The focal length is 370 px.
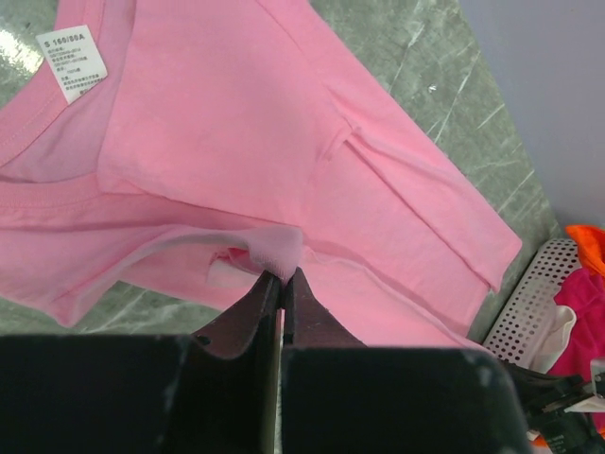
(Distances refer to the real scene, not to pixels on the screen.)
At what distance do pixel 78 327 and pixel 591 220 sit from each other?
29.71 inches

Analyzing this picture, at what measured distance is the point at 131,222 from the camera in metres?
0.28

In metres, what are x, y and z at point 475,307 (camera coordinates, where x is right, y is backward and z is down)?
(0.279, -0.590, 0.126)

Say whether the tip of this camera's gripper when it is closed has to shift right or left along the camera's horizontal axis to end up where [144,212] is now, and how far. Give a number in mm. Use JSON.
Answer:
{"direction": "left", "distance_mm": 113}

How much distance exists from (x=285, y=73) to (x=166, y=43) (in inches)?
3.81

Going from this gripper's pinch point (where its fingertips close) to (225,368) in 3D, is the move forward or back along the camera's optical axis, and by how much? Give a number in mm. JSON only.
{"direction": "back", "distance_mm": 106}

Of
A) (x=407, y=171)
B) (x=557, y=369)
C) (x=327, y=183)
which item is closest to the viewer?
(x=327, y=183)

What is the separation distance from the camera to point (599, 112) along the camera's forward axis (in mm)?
435

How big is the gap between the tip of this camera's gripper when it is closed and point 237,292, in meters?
0.19

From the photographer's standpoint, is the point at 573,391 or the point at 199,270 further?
the point at 573,391

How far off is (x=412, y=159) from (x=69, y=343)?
1.365 ft

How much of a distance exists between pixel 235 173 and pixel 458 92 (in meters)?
0.31

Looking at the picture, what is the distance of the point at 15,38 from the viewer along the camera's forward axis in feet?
0.73

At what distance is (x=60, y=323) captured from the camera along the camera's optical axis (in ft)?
0.85

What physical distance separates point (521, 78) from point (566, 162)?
0.17m

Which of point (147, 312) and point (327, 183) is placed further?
point (327, 183)

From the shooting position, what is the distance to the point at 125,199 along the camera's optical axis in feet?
0.90

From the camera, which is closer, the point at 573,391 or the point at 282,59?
the point at 282,59

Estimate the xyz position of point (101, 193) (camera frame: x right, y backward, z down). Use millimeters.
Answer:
(-143, -264, -26)

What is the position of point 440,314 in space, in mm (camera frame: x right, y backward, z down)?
(203, -539, 124)

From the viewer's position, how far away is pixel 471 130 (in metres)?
0.48

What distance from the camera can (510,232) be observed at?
58.9cm

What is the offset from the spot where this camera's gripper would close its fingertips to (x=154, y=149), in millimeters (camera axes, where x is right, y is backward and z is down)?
(-105, -128, -78)

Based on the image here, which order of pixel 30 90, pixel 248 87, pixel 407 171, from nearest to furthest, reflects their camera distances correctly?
1. pixel 30 90
2. pixel 248 87
3. pixel 407 171

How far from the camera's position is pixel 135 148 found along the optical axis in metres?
0.27

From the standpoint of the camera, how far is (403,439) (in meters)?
0.03

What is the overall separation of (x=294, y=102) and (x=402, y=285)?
0.27 meters
